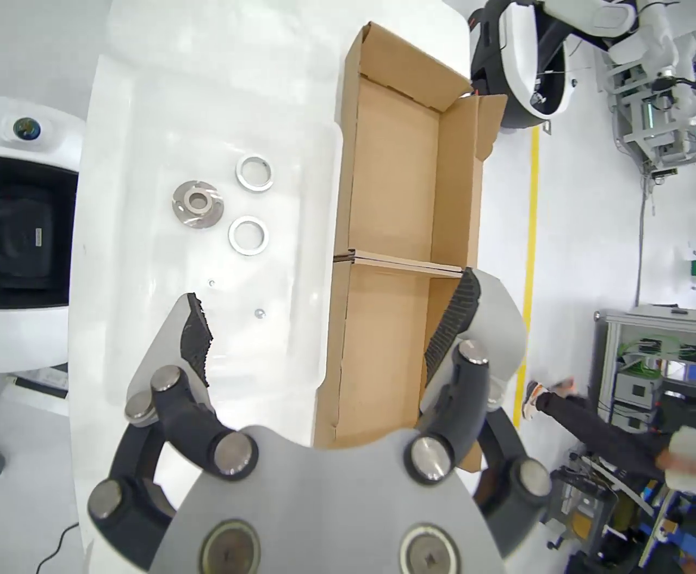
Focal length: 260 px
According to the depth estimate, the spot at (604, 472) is 1.93 metres from the camera.
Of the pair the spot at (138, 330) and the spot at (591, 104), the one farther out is the spot at (591, 104).
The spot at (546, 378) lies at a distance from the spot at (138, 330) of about 2.54 metres.
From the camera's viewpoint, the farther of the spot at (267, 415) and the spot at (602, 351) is the spot at (602, 351).
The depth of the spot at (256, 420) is 0.35 metres.
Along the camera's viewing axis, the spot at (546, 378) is 1.89 metres out.
